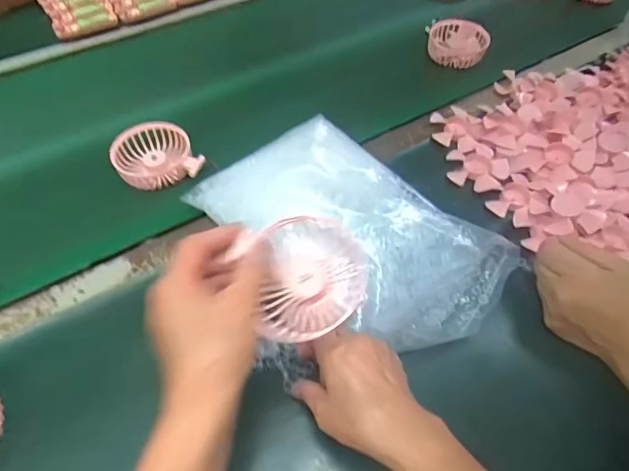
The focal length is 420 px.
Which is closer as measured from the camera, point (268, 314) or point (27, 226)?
point (268, 314)

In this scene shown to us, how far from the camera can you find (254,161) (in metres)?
0.452

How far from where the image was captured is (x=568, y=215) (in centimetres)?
46.8

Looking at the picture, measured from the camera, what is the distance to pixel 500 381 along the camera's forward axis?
0.401 m

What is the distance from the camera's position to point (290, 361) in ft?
1.242

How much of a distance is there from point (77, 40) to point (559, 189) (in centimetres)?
74.9

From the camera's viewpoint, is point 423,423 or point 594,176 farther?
point 594,176

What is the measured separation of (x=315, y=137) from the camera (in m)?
0.453

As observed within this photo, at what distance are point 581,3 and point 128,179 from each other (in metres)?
0.880

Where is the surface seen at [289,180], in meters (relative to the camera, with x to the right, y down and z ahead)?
(-0.025, -0.055, 0.428)

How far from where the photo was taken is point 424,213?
1.481ft

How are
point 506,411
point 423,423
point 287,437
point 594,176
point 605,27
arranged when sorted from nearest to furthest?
1. point 423,423
2. point 287,437
3. point 506,411
4. point 594,176
5. point 605,27

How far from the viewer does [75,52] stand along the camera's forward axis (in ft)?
2.291

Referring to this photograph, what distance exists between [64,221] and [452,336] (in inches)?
18.03

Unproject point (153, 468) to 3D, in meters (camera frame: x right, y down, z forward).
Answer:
(-0.085, 0.123, 0.224)

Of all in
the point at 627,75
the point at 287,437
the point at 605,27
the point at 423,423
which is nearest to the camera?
the point at 423,423

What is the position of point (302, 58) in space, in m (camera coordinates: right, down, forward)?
(-0.017, -0.255, 0.610)

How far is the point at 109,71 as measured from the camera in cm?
72.0

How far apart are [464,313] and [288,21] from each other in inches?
18.53

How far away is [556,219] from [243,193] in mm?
337

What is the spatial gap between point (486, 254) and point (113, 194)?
17.88 inches

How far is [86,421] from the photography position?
1.146ft
